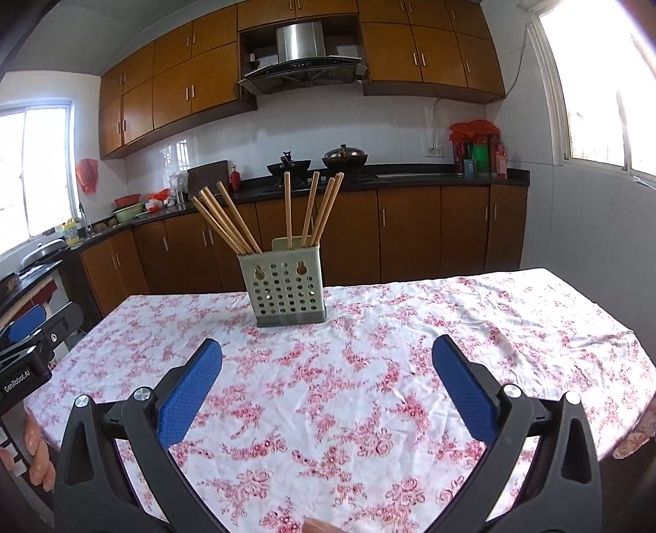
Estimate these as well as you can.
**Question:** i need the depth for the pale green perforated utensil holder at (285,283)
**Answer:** About 0.40 metres from the camera.

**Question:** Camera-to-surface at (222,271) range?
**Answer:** It's 1.66 metres away.

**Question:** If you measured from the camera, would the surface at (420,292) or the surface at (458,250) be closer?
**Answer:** Looks like the surface at (420,292).

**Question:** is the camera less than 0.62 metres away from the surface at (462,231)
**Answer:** nope

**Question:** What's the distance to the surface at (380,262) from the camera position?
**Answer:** 1.60 metres, roughly.

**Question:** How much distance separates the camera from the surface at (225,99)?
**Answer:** Close to 1.39 metres.

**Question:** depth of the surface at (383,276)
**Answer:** Its depth is about 1.64 metres.

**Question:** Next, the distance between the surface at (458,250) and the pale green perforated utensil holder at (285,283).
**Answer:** Straight line: 1.48 metres.

